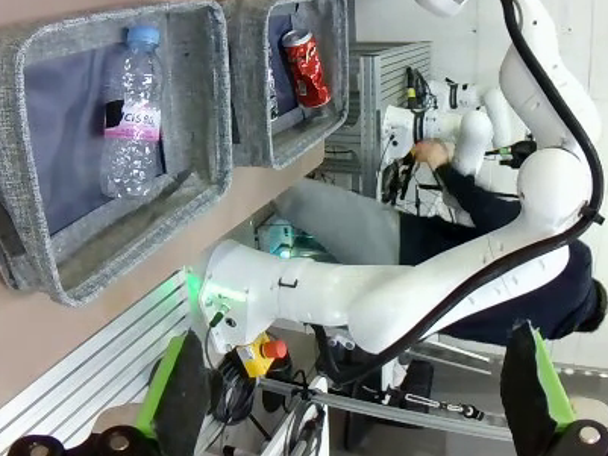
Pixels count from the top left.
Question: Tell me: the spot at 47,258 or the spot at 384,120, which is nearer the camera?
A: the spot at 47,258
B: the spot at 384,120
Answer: A

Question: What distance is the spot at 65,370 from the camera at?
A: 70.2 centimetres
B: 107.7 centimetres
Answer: A

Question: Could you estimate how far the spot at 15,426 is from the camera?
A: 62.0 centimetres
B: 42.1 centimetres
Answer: A

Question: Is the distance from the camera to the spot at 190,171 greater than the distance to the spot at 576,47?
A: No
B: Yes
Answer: A

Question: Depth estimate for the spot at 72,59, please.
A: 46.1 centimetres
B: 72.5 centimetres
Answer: A

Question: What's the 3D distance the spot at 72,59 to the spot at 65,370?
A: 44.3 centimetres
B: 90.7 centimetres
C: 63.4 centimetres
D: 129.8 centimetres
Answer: A

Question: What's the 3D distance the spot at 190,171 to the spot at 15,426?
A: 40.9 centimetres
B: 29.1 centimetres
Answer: A

